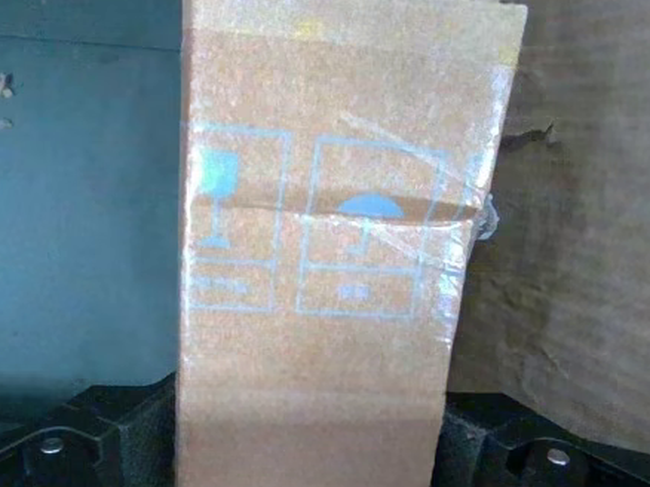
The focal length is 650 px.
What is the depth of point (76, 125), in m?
0.271
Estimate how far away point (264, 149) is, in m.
0.113
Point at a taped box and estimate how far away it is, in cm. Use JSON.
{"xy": [348, 70], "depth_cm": 11.0}
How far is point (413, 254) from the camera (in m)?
0.119
